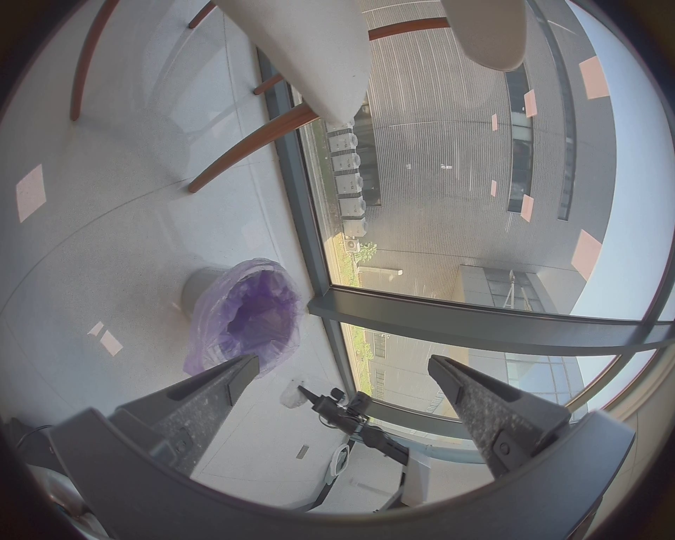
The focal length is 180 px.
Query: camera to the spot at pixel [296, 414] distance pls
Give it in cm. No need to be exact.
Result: 83 centimetres
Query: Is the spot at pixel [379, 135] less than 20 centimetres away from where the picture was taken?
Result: no
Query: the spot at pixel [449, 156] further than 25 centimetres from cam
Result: yes
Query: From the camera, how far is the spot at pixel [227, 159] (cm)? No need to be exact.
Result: 24 centimetres
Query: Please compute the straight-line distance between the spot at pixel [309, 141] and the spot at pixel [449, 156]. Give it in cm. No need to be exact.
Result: 47 centimetres
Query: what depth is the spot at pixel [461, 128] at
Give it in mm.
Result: 370 millimetres
